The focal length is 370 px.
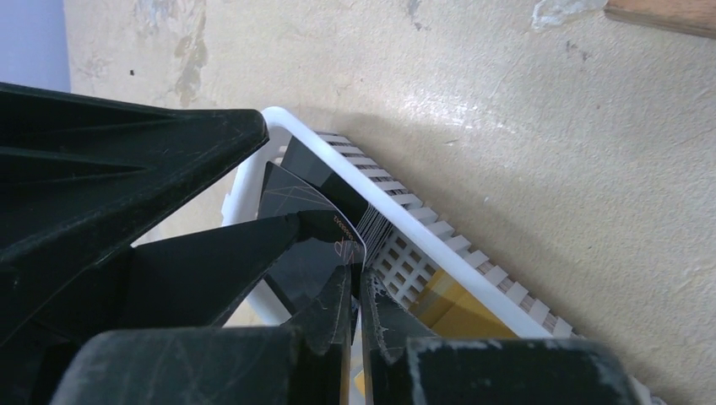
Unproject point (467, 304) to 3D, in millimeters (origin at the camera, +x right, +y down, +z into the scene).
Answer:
(37, 35, 132)

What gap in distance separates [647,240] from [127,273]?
0.667ft

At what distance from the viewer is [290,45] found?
0.209 m

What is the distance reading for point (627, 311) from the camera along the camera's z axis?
0.424ft

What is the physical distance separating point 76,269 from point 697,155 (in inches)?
6.97

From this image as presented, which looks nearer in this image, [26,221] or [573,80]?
[26,221]

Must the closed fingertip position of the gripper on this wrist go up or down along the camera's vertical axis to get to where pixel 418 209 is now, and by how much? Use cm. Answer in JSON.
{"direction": "up", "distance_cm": 2.5}

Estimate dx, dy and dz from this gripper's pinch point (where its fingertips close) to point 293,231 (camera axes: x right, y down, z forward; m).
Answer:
(-0.031, -0.015, 0.023)

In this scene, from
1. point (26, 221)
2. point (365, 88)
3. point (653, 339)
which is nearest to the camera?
point (26, 221)

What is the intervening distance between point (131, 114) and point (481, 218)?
0.134 meters

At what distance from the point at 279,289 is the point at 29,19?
0.550m

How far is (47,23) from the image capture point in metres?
0.481

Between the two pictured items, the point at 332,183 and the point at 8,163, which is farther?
the point at 332,183

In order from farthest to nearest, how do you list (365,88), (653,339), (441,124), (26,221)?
(365,88), (441,124), (653,339), (26,221)

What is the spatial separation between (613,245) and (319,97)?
154 mm

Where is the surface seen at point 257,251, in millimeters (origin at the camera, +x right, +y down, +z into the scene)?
(-49, 20, 165)

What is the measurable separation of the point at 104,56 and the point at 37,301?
389mm

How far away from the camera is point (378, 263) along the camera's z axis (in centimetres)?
18.6

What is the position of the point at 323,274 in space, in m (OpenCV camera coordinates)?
(-0.019, 0.032, 0.174)

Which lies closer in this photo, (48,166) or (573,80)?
(48,166)

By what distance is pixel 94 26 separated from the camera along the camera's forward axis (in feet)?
1.224

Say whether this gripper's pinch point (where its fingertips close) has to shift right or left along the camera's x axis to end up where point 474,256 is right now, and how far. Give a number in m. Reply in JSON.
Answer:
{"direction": "right", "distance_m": 0.045}

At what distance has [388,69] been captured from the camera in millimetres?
172

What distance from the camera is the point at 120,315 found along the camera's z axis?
0.478 feet

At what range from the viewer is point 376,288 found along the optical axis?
0.108 metres

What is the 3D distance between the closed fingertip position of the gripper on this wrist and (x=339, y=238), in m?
0.021

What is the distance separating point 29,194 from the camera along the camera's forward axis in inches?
3.75
